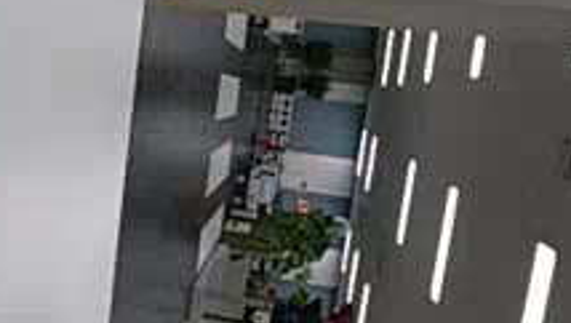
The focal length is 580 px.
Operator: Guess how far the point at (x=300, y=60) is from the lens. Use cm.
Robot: 1250.5 centimetres
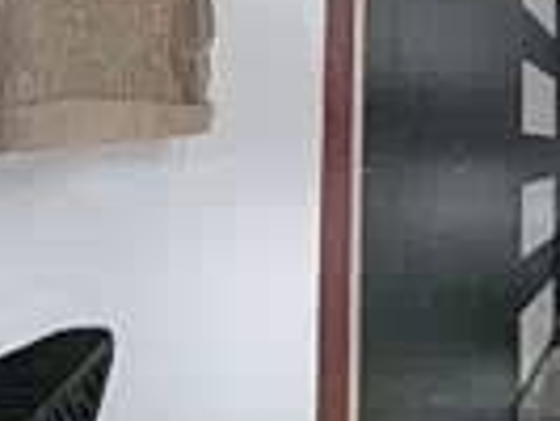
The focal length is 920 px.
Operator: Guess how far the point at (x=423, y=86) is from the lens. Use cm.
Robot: 412.1 centimetres
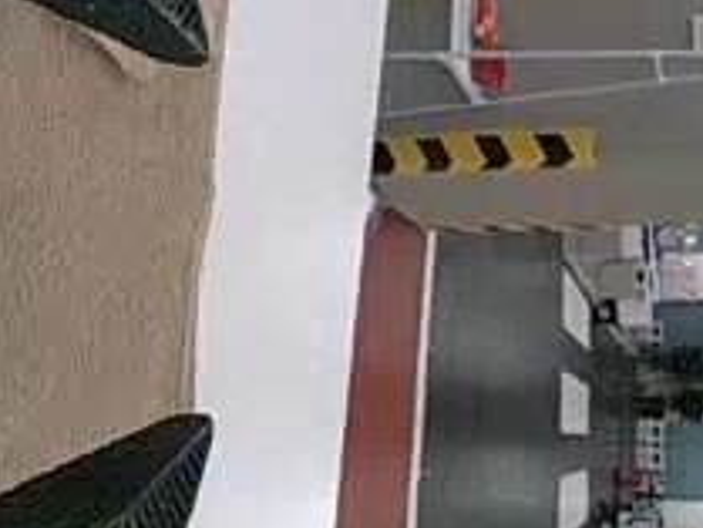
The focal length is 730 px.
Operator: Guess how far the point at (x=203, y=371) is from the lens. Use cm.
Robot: 41.2 centimetres
